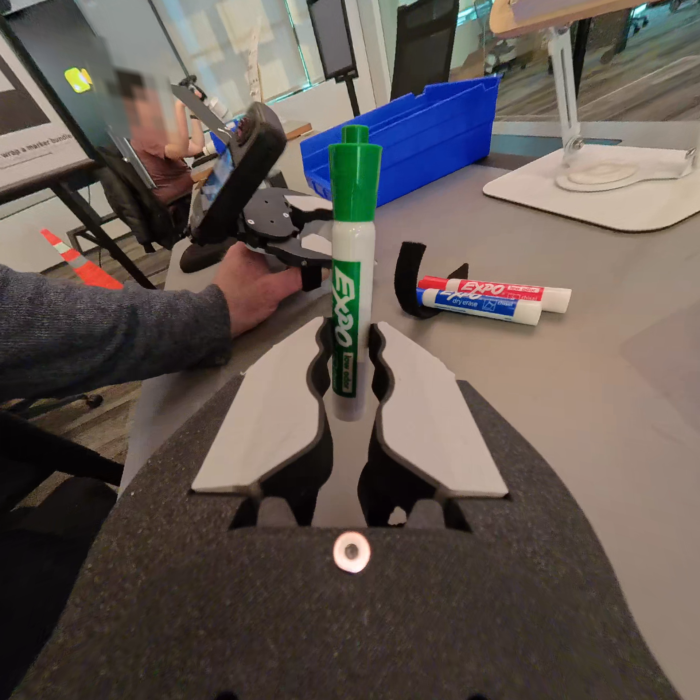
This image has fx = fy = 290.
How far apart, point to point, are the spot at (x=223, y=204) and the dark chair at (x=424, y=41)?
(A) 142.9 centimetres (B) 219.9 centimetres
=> A
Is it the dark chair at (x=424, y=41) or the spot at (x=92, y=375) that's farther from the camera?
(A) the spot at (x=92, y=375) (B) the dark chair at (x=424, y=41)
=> B
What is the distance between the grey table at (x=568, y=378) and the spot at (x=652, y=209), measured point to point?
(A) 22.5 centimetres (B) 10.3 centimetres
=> A
